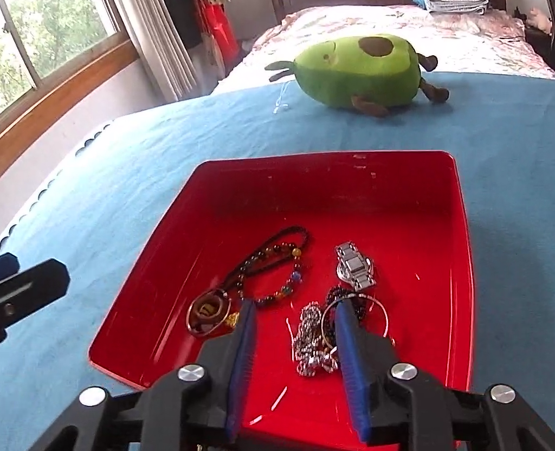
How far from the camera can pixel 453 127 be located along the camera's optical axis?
1.217 ft

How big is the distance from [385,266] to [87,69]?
1.814m

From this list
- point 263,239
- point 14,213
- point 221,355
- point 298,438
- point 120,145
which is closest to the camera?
point 221,355

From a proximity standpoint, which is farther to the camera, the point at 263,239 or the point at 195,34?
the point at 195,34

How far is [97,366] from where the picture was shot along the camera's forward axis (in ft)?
0.658

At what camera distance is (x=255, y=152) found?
453 millimetres

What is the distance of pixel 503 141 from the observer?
329 millimetres

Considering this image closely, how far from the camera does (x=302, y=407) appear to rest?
0.210 metres

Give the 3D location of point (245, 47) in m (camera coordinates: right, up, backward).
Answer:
(-0.262, 1.386, -2.330)

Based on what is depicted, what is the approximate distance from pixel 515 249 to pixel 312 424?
22.1 centimetres

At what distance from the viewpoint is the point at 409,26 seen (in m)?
1.657

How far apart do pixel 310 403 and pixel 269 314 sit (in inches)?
3.41

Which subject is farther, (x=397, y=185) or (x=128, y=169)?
(x=128, y=169)

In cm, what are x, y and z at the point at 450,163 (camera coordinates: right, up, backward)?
(14.2, 5.1, -24.6)

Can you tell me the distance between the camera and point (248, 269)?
307mm

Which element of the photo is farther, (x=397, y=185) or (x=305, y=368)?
(x=397, y=185)

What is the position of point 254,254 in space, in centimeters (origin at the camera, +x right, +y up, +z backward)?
(-2.2, -2.8, -31.9)

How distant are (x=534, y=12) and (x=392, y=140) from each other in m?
2.492

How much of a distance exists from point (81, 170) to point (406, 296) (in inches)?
26.75

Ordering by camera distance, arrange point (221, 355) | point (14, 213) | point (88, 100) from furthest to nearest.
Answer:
point (88, 100) → point (14, 213) → point (221, 355)

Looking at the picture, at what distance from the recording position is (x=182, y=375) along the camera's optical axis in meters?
0.078

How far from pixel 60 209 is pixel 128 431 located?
2.011ft

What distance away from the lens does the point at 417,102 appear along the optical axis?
0.433 m
